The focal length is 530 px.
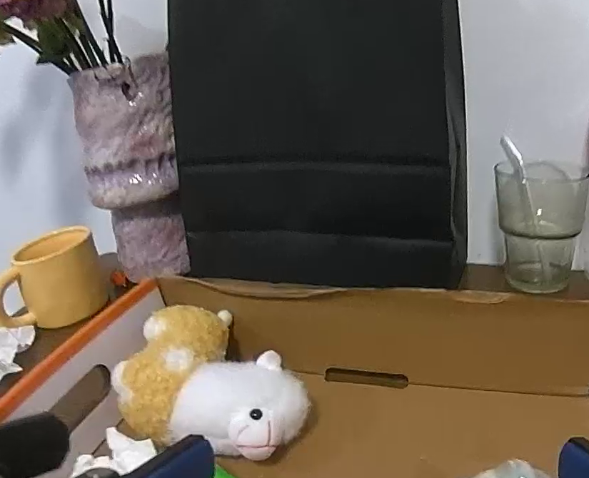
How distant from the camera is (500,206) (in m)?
0.45

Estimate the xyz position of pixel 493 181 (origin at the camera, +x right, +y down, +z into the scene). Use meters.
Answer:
(0.190, -0.059, 0.488)

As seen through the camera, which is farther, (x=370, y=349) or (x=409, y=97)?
(x=409, y=97)

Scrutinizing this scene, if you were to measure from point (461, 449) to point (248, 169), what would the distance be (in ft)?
0.97

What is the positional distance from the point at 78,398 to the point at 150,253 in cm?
26.4

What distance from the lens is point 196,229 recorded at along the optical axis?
508mm

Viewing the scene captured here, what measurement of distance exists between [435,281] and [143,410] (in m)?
0.25

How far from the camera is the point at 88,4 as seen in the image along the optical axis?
53.1 cm

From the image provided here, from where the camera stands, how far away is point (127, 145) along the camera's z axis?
1.667 ft

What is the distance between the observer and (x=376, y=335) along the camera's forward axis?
13.34 inches

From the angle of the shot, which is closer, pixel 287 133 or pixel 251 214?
pixel 287 133

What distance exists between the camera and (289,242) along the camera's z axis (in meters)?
0.47

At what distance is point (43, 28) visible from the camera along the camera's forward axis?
494 mm

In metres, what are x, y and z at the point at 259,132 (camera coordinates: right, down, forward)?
(-0.032, -0.092, 0.452)

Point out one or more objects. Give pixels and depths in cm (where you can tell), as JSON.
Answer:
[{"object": "sheep", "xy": [216, 385], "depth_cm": 29.5}, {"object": "box", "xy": [458, 333], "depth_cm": 31.5}, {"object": "glass", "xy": [541, 225]}]

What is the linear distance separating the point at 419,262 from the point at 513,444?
0.18 metres

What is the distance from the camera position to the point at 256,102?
0.44 meters

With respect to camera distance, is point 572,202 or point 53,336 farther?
point 53,336
